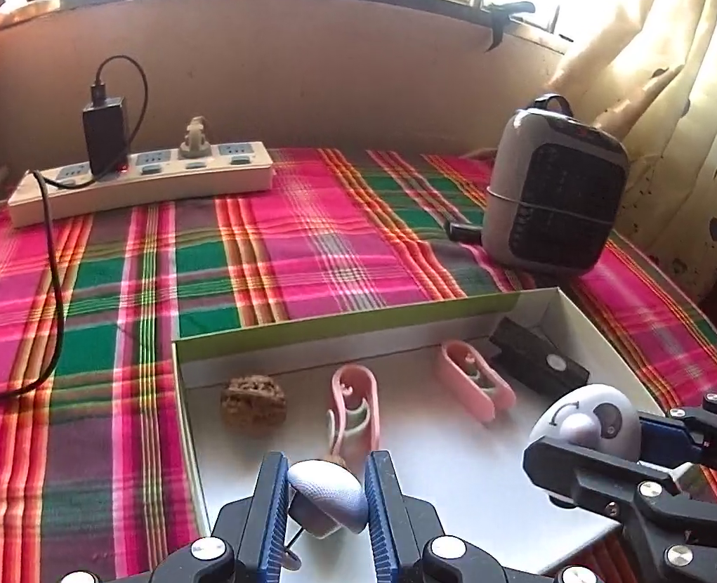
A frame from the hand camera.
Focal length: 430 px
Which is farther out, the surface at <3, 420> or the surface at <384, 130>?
The surface at <384, 130>.
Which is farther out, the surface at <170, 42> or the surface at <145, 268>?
The surface at <170, 42>.
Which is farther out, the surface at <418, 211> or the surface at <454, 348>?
The surface at <418, 211>.
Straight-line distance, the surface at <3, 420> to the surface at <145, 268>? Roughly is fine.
145 millimetres.
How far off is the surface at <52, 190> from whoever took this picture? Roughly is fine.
313 millimetres.
